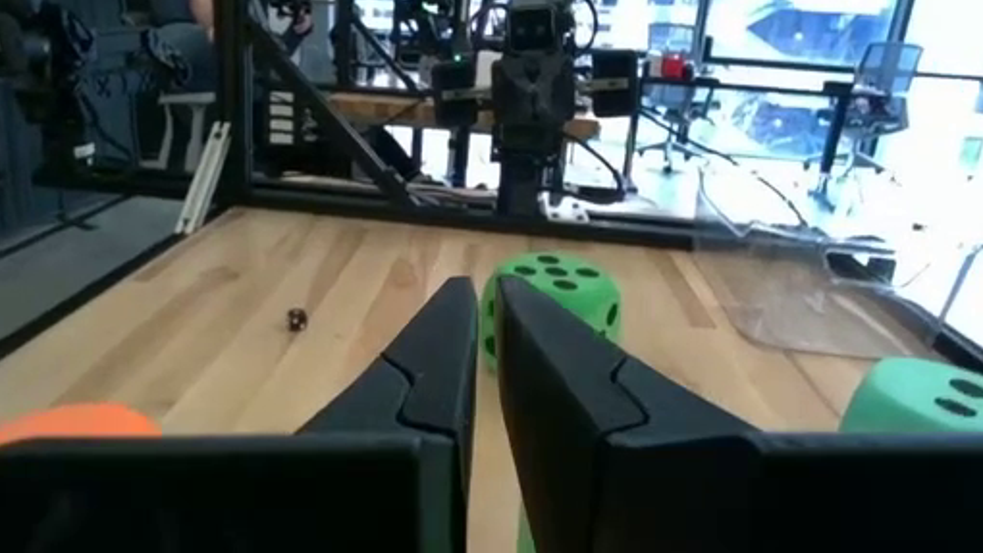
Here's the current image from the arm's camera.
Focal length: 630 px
To bring the jaws onto the green die near x=916, y=394 vertically in the wrist view, the gripper should travel 149mm down.
The forward distance from the fingertips along the gripper's axis to the green die near x=916, y=394 is 170mm.
With the gripper as reference, the green die near x=916, y=394 sits to the right.
